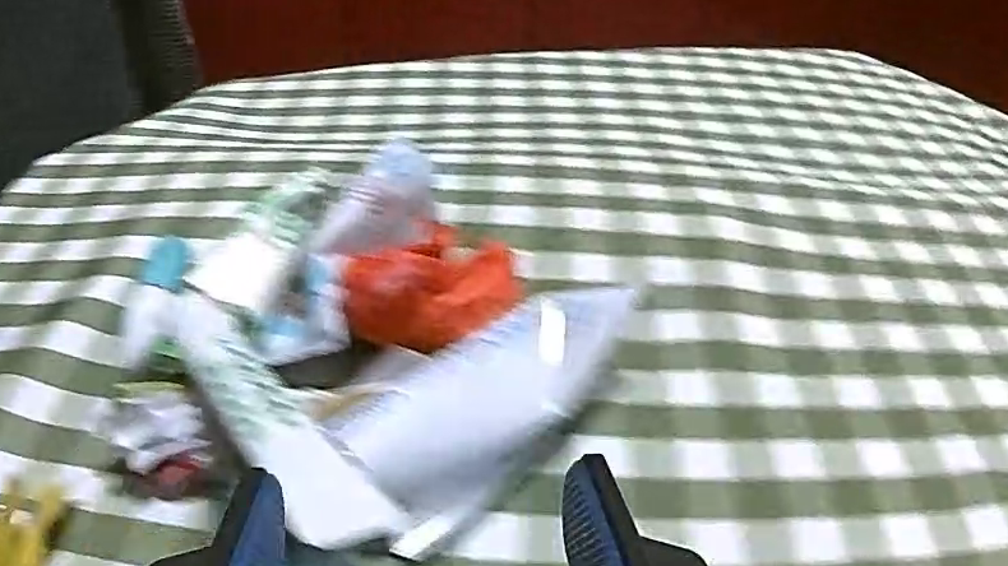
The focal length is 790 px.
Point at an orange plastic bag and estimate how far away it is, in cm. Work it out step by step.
Pixel: (426, 296)
Edges: (347, 321), (513, 260)
Apparent size = √((513 − 347)² + (321 − 260)²) = 177 px
True size ≈ 5.1 cm
Depth = focal length × true size / apparent size = 790 × 5.1 / 177 = 22.8 cm
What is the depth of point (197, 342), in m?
0.200
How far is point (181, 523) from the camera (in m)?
0.189
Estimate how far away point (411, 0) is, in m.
1.275
